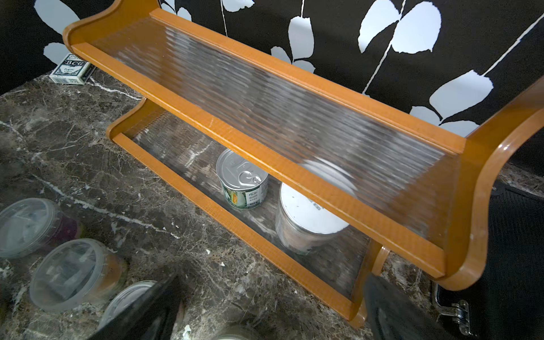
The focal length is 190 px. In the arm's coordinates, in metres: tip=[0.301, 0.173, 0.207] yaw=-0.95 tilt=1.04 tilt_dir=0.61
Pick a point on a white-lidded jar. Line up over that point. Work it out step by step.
White-lidded jar: at (308, 225)
Where the gripper would land: (266, 298)
Error right in the picture ≈ 0.040 m
Error up in the picture ≈ 0.055 m
Picture right, in the arm's axes = (cos(yaw), sin(yaw)) = (cos(-0.95), sin(-0.95)) = (0.582, -0.813)
Picture up, in the arm's axes = (-sin(yaw), cos(yaw)) = (0.813, 0.582)
Move = error right * picture right + error up * picture up = 0.040 * (0.582, -0.813) + 0.055 * (0.813, 0.582) = (0.068, -0.001) m
Goal = tip + move = (0.301, 0.173) + (0.068, -0.001) = (0.369, 0.172) m
Length of the move = sqrt(0.068^2 + (-0.001)^2) = 0.068 m
Lined up to begin with (within 0.02 m)? 0.068 >= 0.02, so no
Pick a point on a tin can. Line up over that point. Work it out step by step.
Tin can: at (244, 180)
Where the gripper would land: (266, 298)
Error right in the picture ≈ -0.033 m
Error up in the picture ≈ 0.126 m
Picture right, in the arm's axes = (cos(yaw), sin(yaw)) = (cos(-0.95), sin(-0.95)) = (0.582, -0.813)
Picture up, in the arm's axes = (-sin(yaw), cos(yaw)) = (0.813, 0.582)
Move = error right * picture right + error up * picture up = -0.033 * (0.582, -0.813) + 0.126 * (0.813, 0.582) = (0.083, 0.100) m
Goal = tip + move = (0.301, 0.173) + (0.083, 0.100) = (0.384, 0.273) m
Length of the move = sqrt(0.083^2 + 0.100^2) = 0.130 m
Lined up to begin with (within 0.02 m)? 0.130 >= 0.02, so no
